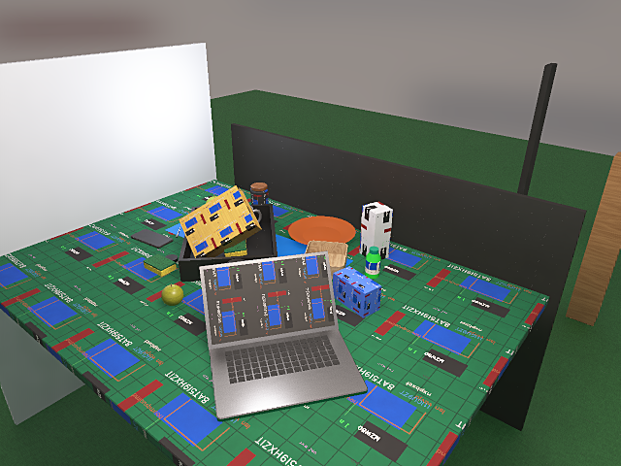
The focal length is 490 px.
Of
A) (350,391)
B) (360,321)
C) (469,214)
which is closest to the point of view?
(350,391)

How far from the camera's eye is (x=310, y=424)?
1034 millimetres

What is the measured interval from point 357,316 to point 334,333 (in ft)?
0.380

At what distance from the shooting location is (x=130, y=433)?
1844mm

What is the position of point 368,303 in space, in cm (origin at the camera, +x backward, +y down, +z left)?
(-134.9, 19.3, -15.9)

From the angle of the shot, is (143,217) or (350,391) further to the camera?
(143,217)

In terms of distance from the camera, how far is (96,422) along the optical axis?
1.887 metres

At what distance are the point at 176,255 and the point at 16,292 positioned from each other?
1.541 feet

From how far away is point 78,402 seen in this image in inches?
77.80

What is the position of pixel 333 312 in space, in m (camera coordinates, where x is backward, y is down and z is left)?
(-1.304, 0.210, -0.061)

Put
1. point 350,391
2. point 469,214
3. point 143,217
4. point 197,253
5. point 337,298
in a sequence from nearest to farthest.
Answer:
point 350,391 < point 337,298 < point 197,253 < point 469,214 < point 143,217

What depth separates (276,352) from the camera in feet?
3.977

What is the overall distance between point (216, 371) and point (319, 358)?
0.247m

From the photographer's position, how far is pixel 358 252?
1688 mm

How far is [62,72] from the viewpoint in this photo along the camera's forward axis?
162.3 cm

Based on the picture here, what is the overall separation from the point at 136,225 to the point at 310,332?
36.20 inches

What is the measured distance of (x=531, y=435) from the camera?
72.99 inches

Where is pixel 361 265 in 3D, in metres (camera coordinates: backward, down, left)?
(-1.613, 0.107, -0.167)

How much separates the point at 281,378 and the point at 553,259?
971mm

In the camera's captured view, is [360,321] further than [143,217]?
No

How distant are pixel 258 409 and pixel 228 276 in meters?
0.350

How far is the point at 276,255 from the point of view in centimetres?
151.4
